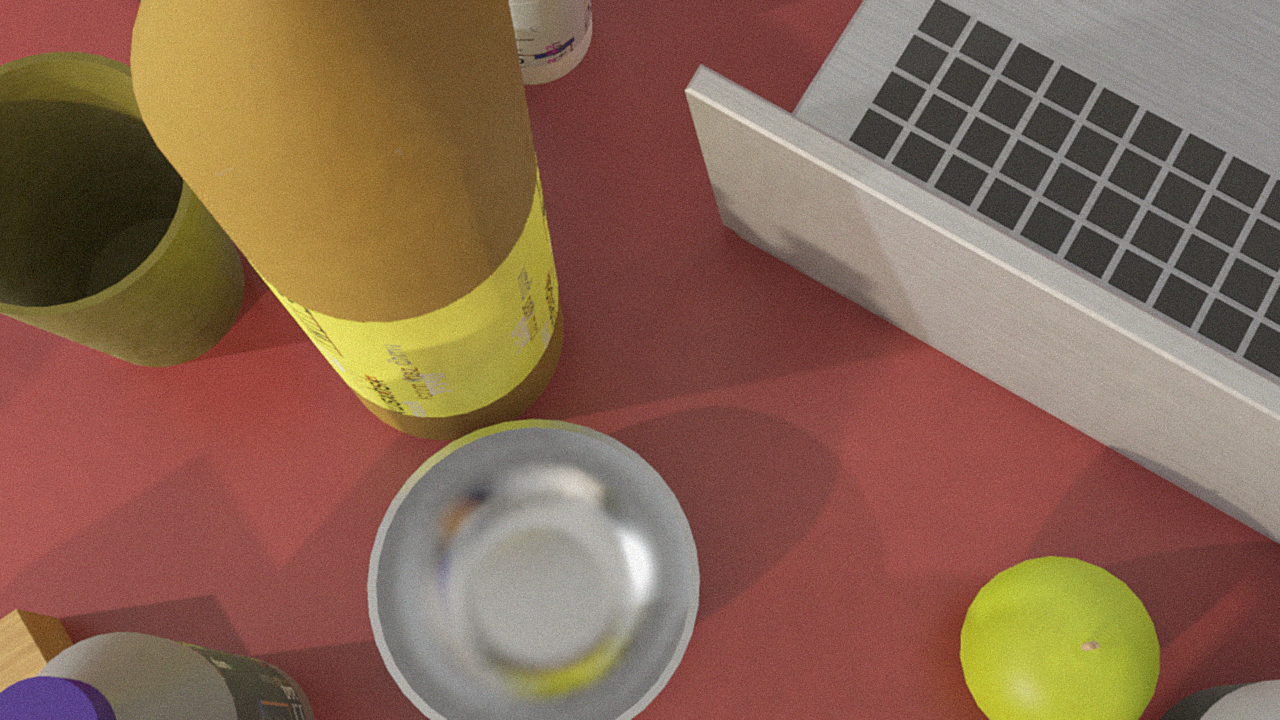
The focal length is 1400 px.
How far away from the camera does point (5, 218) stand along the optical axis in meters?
0.491

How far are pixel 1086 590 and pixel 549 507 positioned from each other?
193mm

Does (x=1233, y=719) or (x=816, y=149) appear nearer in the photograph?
(x=816, y=149)

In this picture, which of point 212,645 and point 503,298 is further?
point 212,645

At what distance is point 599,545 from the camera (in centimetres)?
52.1

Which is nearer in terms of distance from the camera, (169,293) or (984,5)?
(169,293)

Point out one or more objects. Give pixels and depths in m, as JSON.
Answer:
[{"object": "bowl", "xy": [533, 578], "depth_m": 0.518}]

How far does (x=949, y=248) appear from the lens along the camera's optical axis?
361 millimetres

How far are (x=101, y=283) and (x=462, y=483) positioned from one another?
0.167 meters

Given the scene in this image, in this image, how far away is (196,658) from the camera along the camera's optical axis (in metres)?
0.401

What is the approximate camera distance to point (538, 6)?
0.516 meters

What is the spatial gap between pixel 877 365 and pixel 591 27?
7.13 inches

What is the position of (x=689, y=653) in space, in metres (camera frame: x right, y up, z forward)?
(0.018, -0.108, 0.515)

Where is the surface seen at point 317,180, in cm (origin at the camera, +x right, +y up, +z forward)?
(-7.0, 3.9, 30.3)

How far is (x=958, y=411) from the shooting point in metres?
0.539

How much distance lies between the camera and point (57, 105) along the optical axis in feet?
1.565

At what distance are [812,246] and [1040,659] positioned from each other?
6.13 inches

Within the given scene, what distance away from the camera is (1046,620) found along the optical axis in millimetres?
460
